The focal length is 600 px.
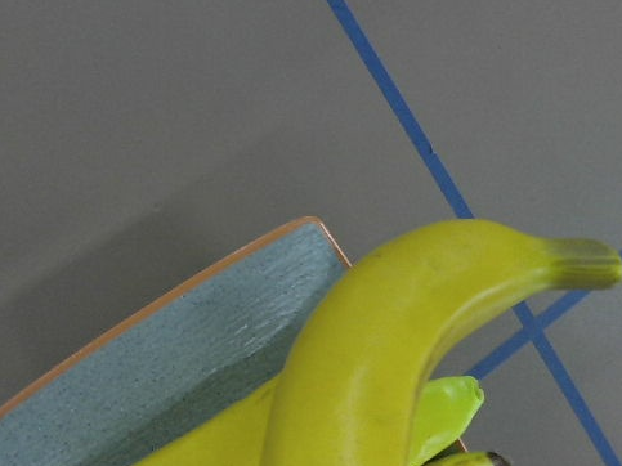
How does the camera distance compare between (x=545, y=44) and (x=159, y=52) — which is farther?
(x=545, y=44)

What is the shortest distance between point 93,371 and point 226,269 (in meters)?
0.079

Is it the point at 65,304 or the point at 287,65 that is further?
the point at 287,65

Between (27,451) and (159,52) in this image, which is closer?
(27,451)

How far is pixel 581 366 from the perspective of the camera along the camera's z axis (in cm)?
41.0

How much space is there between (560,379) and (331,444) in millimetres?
325

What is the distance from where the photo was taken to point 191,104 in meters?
0.348

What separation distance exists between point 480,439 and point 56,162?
1.022 feet

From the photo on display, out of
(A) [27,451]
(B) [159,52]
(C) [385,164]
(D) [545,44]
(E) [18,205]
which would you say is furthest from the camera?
(D) [545,44]

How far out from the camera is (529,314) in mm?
401

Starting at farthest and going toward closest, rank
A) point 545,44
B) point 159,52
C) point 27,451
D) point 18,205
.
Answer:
point 545,44 > point 159,52 > point 18,205 > point 27,451

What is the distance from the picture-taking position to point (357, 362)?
141mm

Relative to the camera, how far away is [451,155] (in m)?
0.390

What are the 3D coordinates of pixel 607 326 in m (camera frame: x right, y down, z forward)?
(0.202, 0.064, 0.416)

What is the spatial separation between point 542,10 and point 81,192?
320 mm

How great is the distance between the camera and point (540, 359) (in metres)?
0.402

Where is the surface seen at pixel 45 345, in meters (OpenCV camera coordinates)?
(-0.146, 0.062, 0.321)

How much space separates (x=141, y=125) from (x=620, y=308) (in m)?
0.339

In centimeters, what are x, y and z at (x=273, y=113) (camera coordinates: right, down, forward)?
(-2.3, -7.2, 36.1)

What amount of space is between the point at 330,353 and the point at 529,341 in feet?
0.971

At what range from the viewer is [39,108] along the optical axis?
32.7cm

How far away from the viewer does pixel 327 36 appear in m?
0.371

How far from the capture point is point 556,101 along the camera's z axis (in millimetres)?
411
